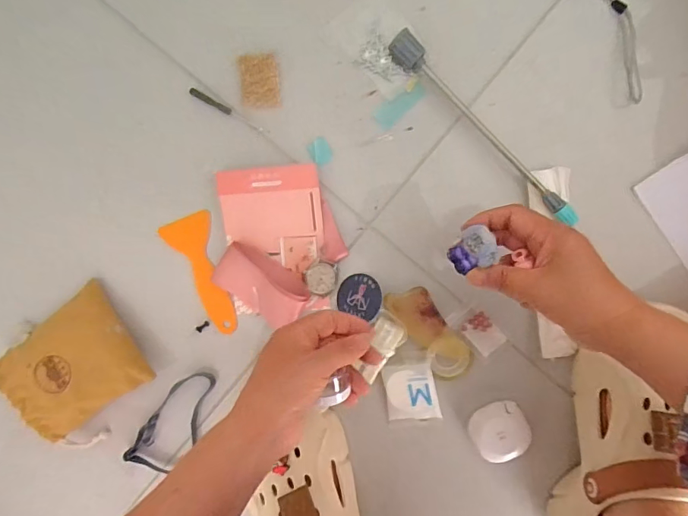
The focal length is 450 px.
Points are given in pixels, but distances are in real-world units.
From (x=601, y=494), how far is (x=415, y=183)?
0.312 m

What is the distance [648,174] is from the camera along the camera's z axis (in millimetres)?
410

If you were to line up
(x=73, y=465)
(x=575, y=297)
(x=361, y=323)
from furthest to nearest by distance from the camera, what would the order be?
(x=73, y=465)
(x=361, y=323)
(x=575, y=297)

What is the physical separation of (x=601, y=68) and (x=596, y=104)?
0.104 ft

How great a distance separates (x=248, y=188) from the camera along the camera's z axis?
41.9 cm

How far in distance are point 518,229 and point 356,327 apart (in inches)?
5.85

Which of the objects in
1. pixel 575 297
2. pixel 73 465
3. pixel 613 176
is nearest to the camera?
pixel 575 297

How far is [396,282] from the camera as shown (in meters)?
0.440

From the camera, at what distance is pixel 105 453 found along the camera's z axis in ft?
1.540

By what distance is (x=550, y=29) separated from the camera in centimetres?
40.1

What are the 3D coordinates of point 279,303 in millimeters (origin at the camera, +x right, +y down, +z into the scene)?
(-62, 44, 432)

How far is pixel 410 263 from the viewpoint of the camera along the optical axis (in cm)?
43.8

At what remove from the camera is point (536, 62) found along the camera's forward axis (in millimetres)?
409

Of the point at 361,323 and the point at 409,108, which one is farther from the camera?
the point at 409,108

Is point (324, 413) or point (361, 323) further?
point (324, 413)

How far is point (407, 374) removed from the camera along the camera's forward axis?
0.435m

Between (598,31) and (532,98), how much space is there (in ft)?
0.252

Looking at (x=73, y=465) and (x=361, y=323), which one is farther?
(x=73, y=465)

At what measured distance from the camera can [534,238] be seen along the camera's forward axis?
0.328 metres

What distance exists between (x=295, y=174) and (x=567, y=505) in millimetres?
410

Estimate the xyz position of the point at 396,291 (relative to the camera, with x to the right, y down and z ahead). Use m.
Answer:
(0.051, 0.033, 0.441)

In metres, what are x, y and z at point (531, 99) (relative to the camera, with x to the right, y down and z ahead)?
(0.172, -0.146, 0.414)
